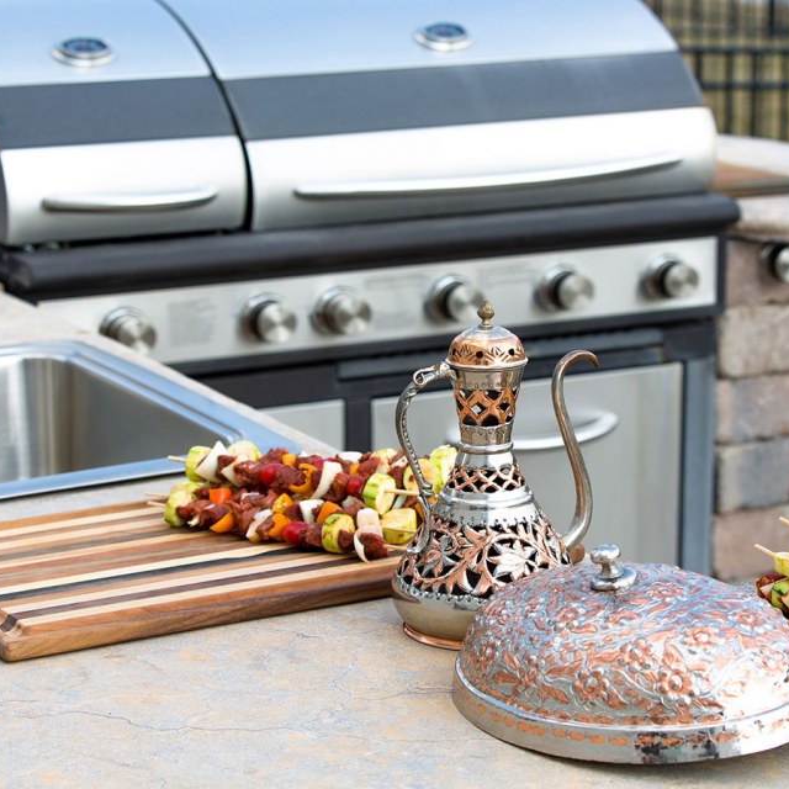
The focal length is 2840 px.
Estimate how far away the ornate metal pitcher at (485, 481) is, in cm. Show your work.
Endpoints: (478, 308), (465, 635)
Real size ≈ 26.7 cm
Size in the image = √((478 - 465)² + (635 - 308)²) = 327 px
Depth = focal length × real size / size in the image = 2840 × 26.7 / 327 = 231.9 cm
